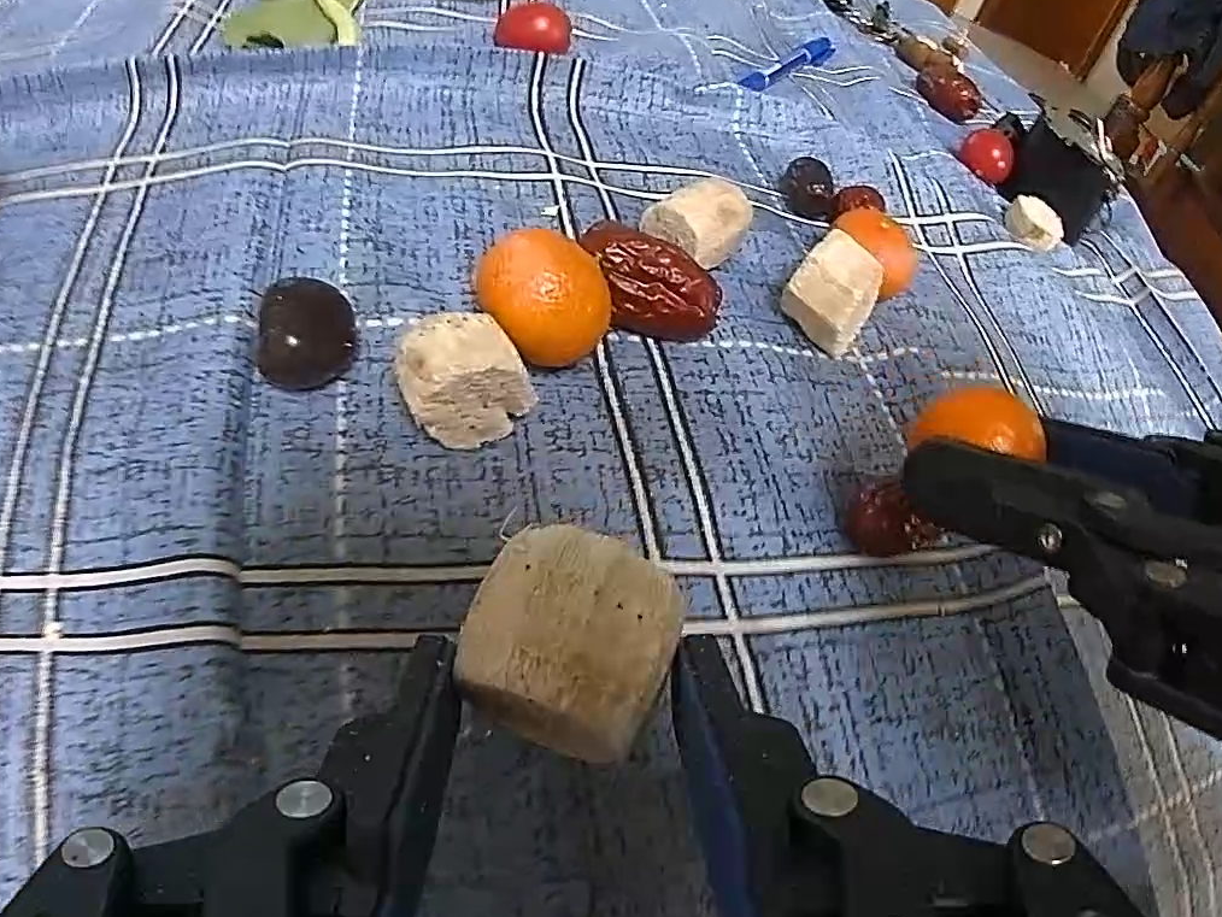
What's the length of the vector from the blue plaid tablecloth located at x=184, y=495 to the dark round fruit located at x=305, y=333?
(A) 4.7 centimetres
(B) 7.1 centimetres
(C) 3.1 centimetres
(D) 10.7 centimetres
A
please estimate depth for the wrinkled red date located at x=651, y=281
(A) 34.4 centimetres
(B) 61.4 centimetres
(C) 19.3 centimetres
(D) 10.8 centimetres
C
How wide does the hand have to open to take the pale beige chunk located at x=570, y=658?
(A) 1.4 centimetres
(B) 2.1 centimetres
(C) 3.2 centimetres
C
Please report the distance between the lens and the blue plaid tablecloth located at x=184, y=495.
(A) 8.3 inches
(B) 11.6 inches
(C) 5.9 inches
C
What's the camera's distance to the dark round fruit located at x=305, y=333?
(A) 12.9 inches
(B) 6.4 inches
B
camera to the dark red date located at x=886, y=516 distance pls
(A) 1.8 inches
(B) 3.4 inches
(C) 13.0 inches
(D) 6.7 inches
D
